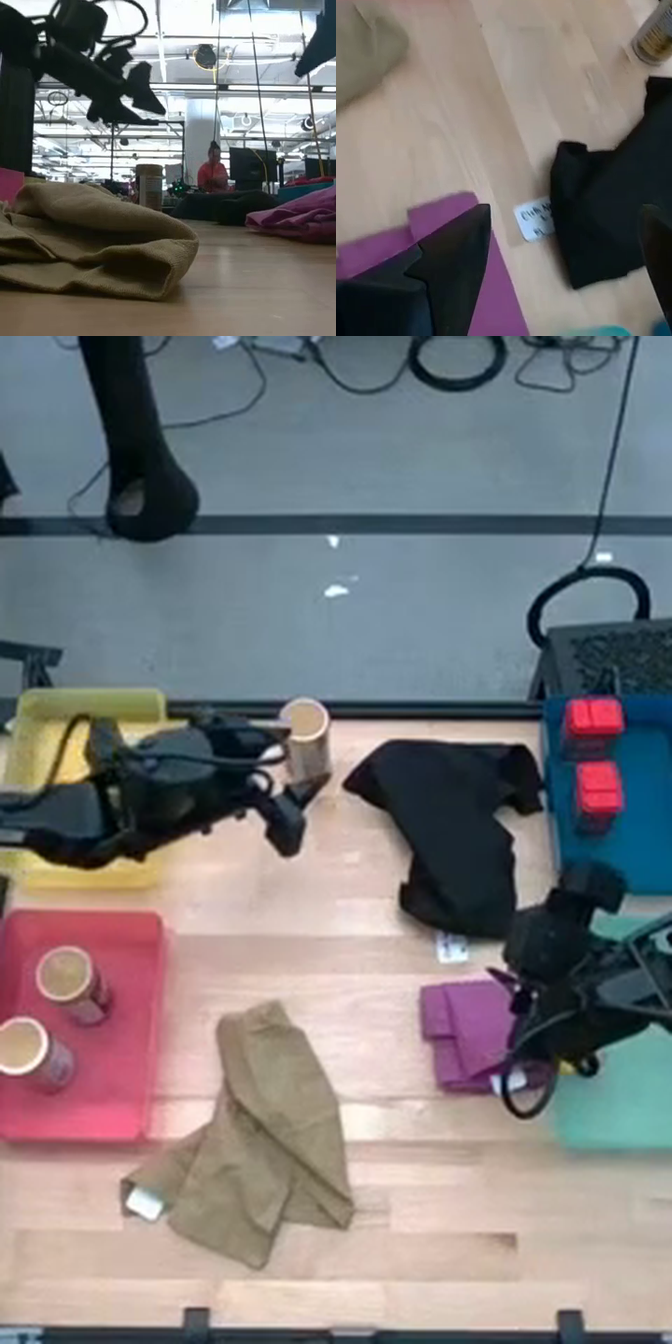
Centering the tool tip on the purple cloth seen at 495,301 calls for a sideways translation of 1.7 inches left.
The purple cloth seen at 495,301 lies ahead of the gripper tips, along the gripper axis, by 3.8 inches.
